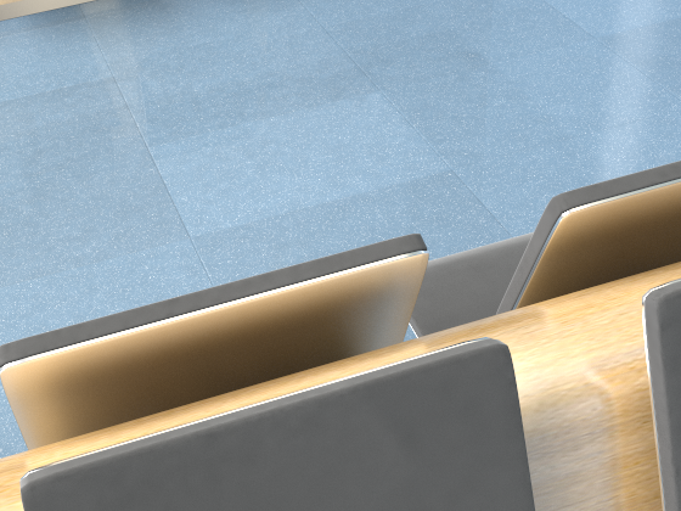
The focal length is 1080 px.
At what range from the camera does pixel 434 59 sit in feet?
11.4

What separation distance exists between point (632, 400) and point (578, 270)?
9.4 inches

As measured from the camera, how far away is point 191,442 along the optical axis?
0.99 m

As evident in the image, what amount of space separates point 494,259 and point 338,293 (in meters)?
0.80

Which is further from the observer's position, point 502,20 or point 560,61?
point 502,20

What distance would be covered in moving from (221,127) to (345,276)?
2080 mm

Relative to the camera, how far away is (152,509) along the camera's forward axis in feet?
3.25

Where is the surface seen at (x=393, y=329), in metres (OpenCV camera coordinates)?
(0.07, 0.09, 1.36)

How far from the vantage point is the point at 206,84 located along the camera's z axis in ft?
11.2

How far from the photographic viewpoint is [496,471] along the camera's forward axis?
1.10 metres

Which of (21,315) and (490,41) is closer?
(21,315)

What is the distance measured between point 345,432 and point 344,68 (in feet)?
8.31

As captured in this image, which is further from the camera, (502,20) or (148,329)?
(502,20)

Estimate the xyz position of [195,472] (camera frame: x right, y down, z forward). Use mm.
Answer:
(-136, 203, 998)

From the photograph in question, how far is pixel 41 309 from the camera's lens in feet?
8.39

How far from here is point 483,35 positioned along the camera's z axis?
3.58 meters

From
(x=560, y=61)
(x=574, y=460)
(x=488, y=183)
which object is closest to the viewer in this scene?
(x=574, y=460)

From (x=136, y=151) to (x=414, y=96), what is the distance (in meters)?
0.85

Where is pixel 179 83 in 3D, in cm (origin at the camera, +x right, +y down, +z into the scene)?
(-52, -55, 344)

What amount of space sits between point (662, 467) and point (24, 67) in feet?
9.55

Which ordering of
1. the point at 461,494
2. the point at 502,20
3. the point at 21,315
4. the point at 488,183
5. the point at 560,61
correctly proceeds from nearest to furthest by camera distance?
the point at 461,494
the point at 21,315
the point at 488,183
the point at 560,61
the point at 502,20

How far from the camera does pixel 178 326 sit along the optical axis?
115cm

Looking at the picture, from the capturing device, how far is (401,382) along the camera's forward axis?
1.05 meters
